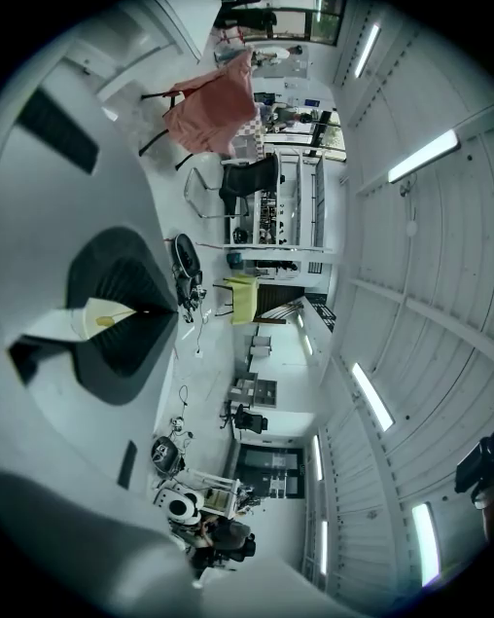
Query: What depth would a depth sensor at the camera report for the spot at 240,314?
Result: 2.29 m
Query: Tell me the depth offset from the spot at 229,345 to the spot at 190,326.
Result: -1.76 m
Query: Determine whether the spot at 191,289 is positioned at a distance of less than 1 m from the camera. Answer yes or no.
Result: No
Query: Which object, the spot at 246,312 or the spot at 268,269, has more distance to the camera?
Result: The spot at 268,269
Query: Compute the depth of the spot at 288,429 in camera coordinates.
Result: 3.45 m
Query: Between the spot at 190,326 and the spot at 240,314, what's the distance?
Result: 0.85 m
